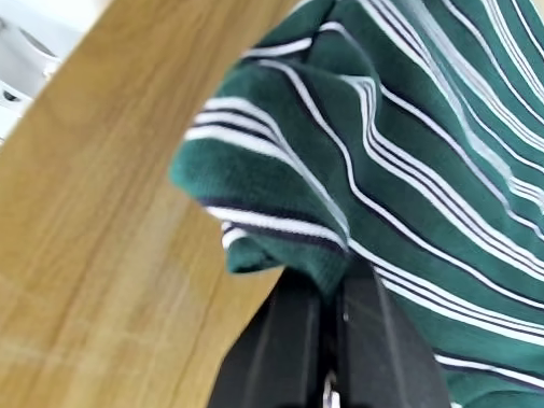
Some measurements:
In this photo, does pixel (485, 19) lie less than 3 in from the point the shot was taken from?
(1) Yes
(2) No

(2) No

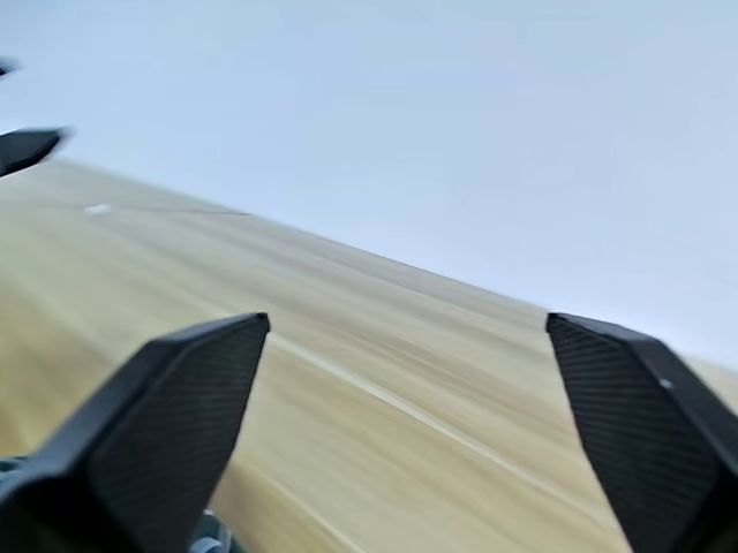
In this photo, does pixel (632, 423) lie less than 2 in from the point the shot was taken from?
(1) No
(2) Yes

(1) No

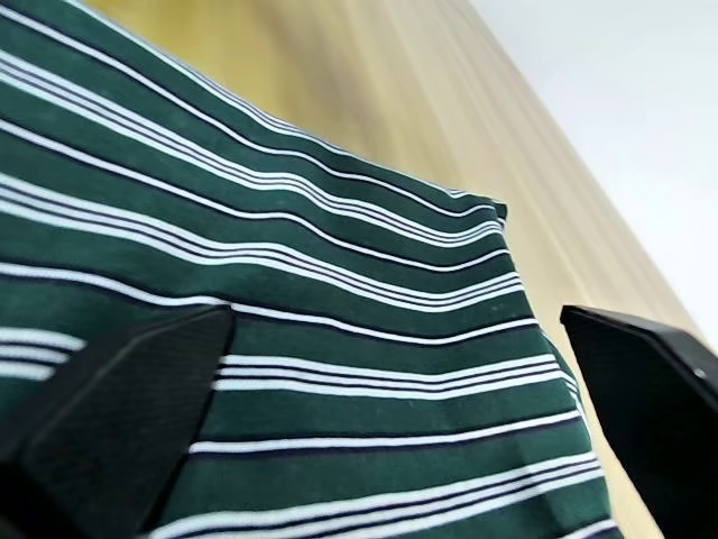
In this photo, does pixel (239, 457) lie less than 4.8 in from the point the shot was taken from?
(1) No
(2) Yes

(2) Yes

